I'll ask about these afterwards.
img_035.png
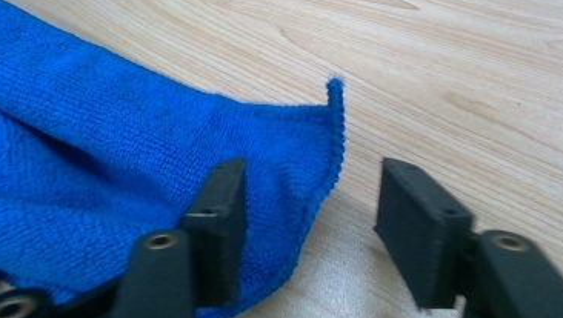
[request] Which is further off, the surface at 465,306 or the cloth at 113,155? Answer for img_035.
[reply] The cloth at 113,155
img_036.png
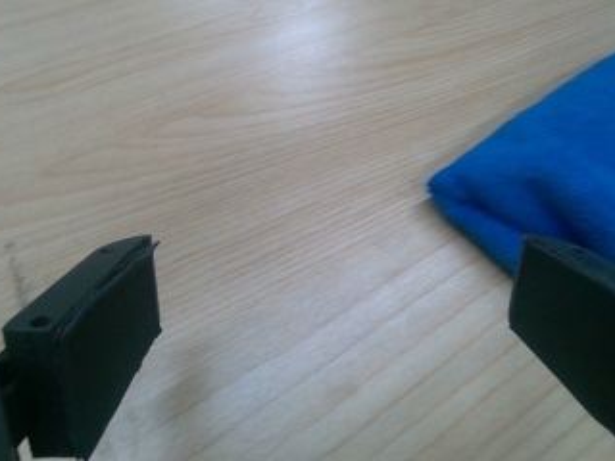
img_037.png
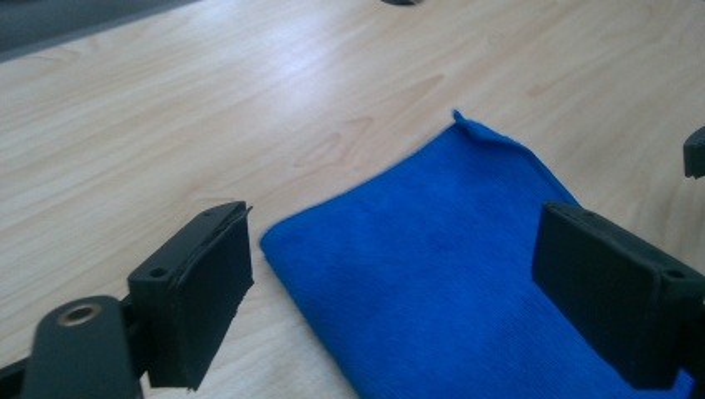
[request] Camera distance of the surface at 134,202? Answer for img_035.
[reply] Around 114 millimetres
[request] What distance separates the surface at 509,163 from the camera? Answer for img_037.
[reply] Around 215 millimetres
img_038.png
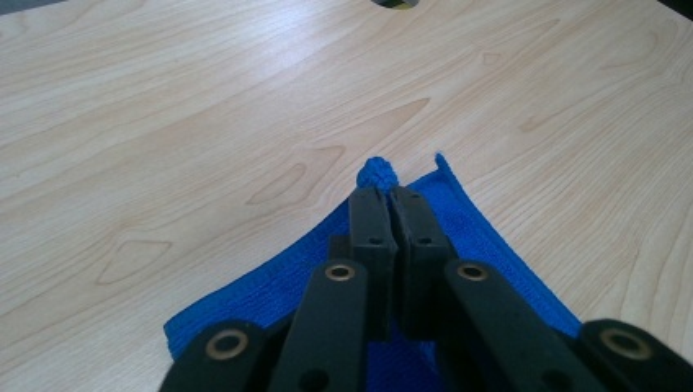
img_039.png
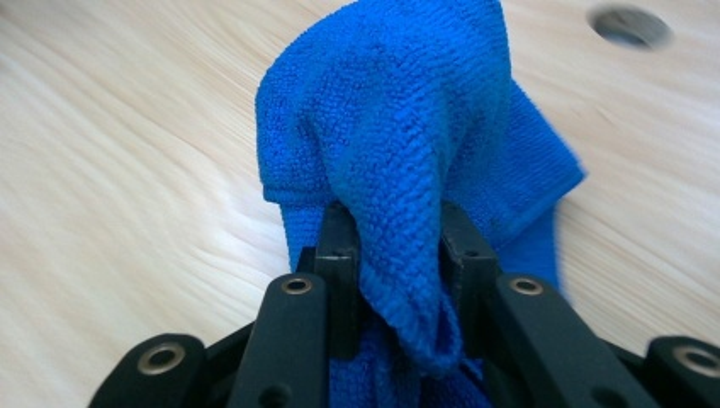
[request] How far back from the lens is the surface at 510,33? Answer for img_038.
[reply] Around 283 millimetres
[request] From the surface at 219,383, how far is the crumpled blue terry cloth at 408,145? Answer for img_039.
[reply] Around 59 millimetres
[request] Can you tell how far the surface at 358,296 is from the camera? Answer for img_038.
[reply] Around 65 millimetres
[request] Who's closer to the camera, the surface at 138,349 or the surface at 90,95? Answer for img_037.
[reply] The surface at 138,349
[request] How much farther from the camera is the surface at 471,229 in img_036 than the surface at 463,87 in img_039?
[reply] 58 millimetres
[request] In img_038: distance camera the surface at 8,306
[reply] Around 136 millimetres
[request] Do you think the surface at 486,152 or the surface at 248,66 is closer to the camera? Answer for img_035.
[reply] The surface at 486,152
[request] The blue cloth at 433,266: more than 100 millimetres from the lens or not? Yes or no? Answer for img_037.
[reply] Yes
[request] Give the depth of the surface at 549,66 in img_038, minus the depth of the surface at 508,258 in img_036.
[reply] 126 millimetres
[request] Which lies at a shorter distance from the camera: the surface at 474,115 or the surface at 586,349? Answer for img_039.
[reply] The surface at 586,349
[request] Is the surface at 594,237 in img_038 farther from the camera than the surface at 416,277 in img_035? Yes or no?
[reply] Yes
